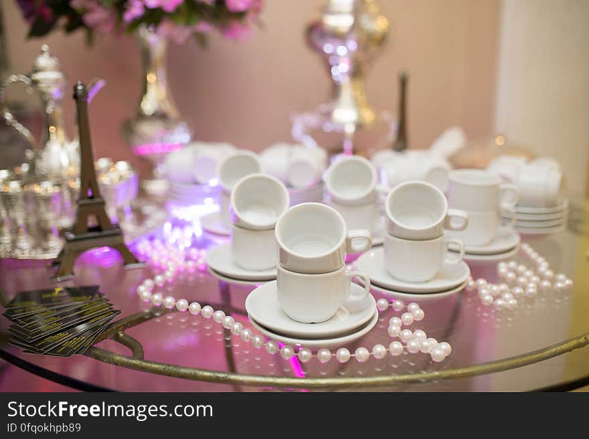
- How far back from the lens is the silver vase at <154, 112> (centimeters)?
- Estimated at 130.9 cm.
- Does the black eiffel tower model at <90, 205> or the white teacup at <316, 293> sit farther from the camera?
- The black eiffel tower model.
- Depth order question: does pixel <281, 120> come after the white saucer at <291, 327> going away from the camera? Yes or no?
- Yes.
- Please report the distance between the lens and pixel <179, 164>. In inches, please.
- Its depth is about 47.3 in.
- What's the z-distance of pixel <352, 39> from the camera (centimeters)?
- Depth: 139.6 cm.
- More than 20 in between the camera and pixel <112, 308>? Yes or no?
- Yes.
